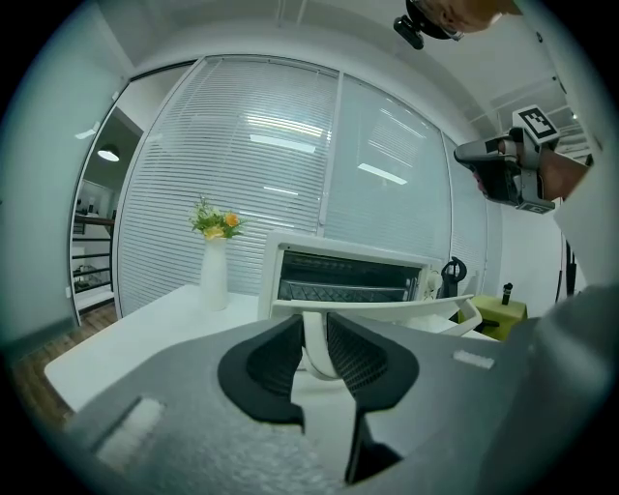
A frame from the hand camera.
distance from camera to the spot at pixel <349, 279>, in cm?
28.3 centimetres.
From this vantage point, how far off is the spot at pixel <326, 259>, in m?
0.256 metres.
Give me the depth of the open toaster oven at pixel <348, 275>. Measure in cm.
28.3 centimetres.
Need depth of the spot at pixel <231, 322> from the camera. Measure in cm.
36.8 centimetres.
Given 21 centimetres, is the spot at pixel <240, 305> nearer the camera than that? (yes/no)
No.
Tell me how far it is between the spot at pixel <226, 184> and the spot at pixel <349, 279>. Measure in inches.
25.6 inches.
